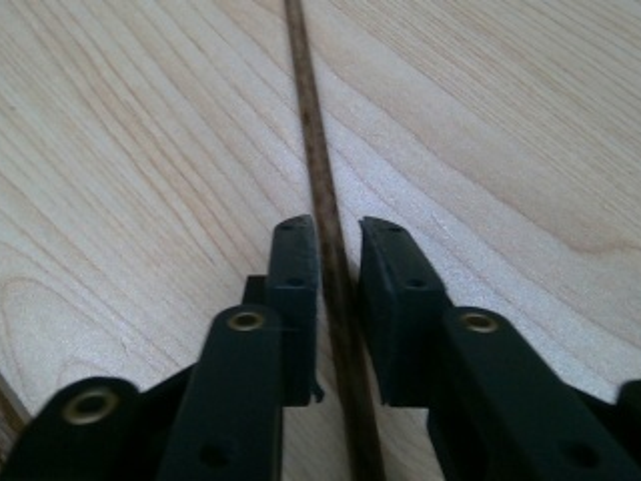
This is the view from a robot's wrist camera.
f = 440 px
Query: From this vantage point, how far off is the thin dark wooden chopstick @ (315, 171)? I need it in cm. Format: JSON
Result: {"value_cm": 12.5}
Query: Who's farther from the camera here, the spot at (17, 283) or the spot at (137, 59)? Format: JSON
Result: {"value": "spot at (137, 59)"}
Query: What is the Euclidean distance between the spot at (137, 59) and the thin dark wooden chopstick @ (315, 171)? I need it in cm. Format: JSON
Result: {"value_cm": 7.2}
Query: need distance the spot at (65, 183) to the spot at (591, 171)
I need it in cm. Format: JSON
Result: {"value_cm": 15.1}
Query: Camera-wise, the spot at (419, 43) or the spot at (301, 359), which is closer? Format: JSON
Result: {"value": "spot at (301, 359)"}
